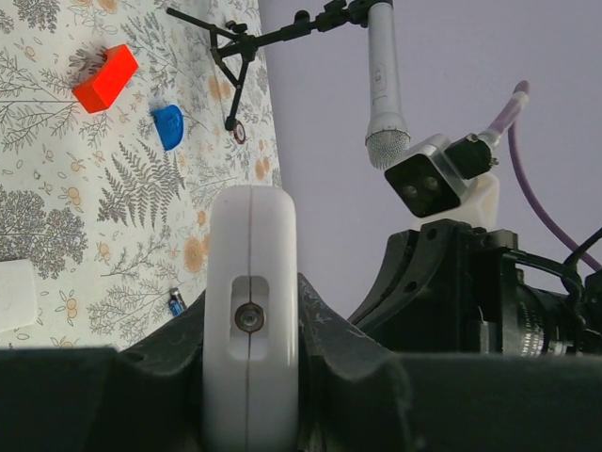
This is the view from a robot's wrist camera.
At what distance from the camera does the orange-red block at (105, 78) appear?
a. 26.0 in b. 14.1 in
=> b.
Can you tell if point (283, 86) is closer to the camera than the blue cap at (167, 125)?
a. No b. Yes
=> a.
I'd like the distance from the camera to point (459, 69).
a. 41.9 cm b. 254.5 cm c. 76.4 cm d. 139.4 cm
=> c.
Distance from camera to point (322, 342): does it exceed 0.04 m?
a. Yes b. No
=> a.
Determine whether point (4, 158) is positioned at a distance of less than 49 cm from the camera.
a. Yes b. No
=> a.
